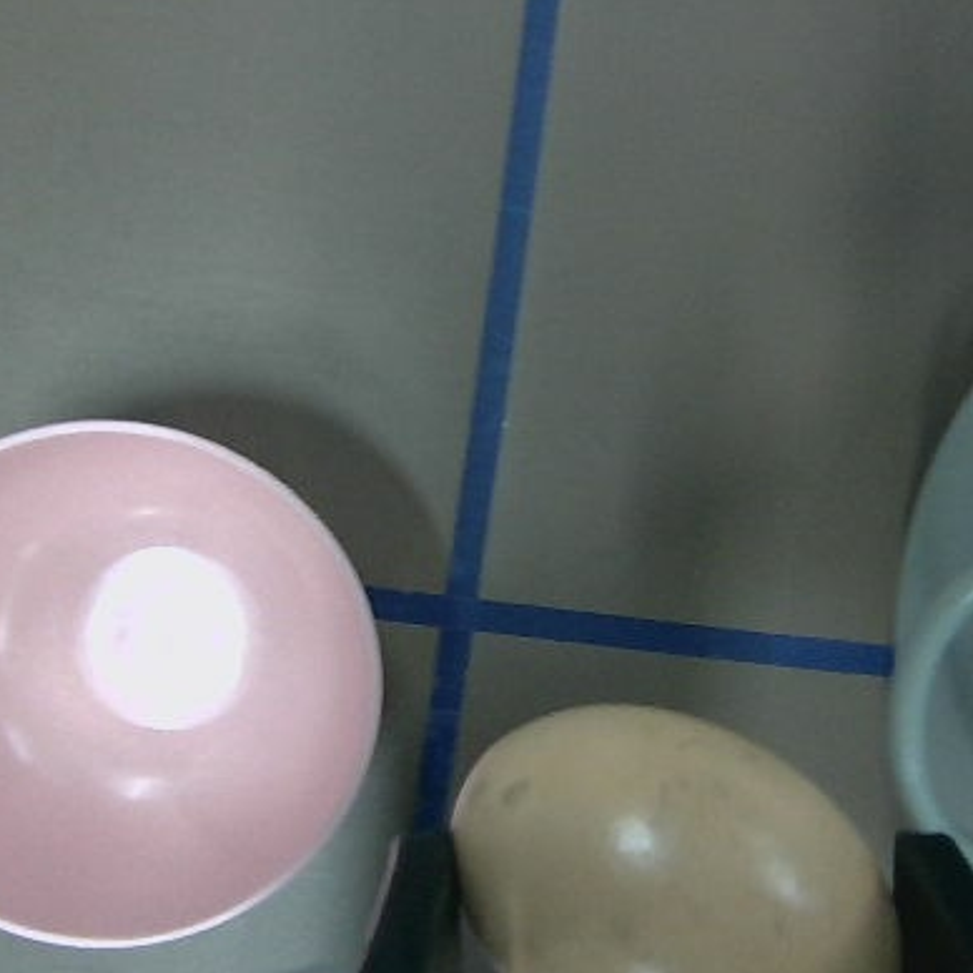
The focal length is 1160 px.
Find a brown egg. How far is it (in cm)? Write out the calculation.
Pixel: (670, 894)
Edges: (465, 890), (886, 890)
Span in the image = 886 - 465 = 421 px
Actual span ≈ 5.4 cm
Depth = focal length * actual span / span in the image = 1160 * 5.4 / 421 = 14.9 cm
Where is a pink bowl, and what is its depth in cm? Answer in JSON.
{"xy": [104, 655], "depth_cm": 33.6}
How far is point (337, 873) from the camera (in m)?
0.355
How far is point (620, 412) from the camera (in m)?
0.349
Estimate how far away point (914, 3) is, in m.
0.345
